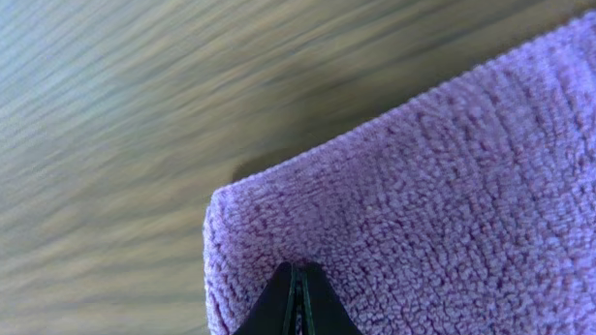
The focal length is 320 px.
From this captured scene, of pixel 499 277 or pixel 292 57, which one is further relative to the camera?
pixel 292 57

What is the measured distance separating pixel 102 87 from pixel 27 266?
3.62 inches

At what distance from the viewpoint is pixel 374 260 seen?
0.277 ft

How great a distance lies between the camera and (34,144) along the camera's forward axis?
0.14 metres

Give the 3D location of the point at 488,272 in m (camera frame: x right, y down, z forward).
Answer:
(0.046, 0.026, 0.076)

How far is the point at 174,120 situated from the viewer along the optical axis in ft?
0.37

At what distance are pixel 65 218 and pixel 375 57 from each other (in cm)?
14.1

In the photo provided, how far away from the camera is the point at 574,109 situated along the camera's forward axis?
0.07m

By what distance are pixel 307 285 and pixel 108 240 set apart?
0.09 metres

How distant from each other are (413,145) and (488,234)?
0.03 meters

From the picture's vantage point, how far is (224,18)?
0.11 m

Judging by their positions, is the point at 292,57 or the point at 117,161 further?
the point at 117,161

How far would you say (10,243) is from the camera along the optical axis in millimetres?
147

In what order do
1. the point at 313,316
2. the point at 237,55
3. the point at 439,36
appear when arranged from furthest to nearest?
the point at 237,55
the point at 439,36
the point at 313,316

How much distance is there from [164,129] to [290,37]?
0.06 m

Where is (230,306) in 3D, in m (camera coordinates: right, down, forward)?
(-0.021, 0.044, 0.098)

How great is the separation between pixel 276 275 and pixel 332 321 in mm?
26

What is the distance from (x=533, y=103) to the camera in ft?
0.23

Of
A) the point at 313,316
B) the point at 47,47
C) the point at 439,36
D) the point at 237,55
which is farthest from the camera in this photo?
the point at 47,47

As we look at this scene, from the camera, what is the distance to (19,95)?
0.471ft

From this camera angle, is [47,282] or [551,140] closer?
[551,140]

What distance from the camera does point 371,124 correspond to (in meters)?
0.08

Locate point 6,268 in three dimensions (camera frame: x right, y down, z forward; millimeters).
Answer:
(-139, 48, 148)
